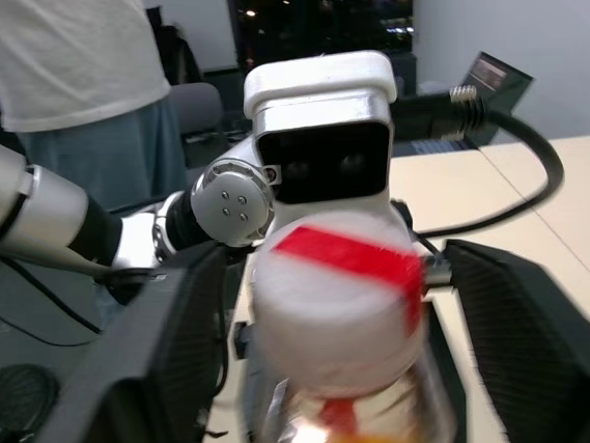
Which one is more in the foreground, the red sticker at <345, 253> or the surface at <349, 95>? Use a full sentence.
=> Of the red sticker at <345, 253> and the surface at <349, 95>, the lower depth value goes to the red sticker at <345, 253>.
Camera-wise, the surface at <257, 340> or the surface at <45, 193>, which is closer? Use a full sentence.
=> Between the surface at <257, 340> and the surface at <45, 193>, the one closer to the camera is the surface at <257, 340>.
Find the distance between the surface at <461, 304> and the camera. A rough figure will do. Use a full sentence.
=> Seen from the camera, the surface at <461, 304> lies at a depth of 97 mm.
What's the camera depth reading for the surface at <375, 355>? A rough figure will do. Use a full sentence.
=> From the viewpoint of this photo, the surface at <375, 355> is 84 mm away.
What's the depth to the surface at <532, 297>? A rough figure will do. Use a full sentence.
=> The distance from the camera to the surface at <532, 297> is 71 mm.
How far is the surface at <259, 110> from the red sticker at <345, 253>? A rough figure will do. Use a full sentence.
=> distance from the surface at <259, 110> to the red sticker at <345, 253> is roughly 51 mm
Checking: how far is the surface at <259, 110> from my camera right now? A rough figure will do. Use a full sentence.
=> From the look of it, the surface at <259, 110> is 116 mm from the camera.
